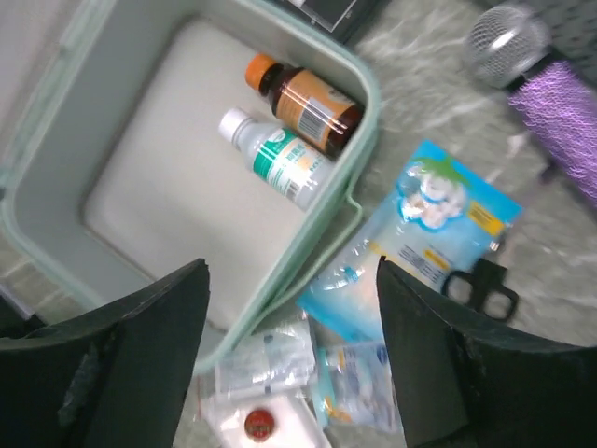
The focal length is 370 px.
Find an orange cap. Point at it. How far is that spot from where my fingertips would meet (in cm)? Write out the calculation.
Where the fingertips would meet: pixel (292, 267), depth ≈ 14.9 cm
Orange cap: pixel (262, 61), depth ≈ 28.7 cm
Forward = object depth - fingertip depth = 28.7 - 14.9 = 13.8 cm
Right of the fingertips ≈ -2.8 cm
Down from the fingertips ≈ -14.5 cm
Straight-line distance = sqrt(forward^2 + right^2 + down^2) = sqrt(13.8^2 + (-2.8)^2 + (-14.5)^2) = 20.2 cm
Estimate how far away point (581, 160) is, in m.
0.257
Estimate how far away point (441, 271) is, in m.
0.299
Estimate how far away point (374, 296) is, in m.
0.307
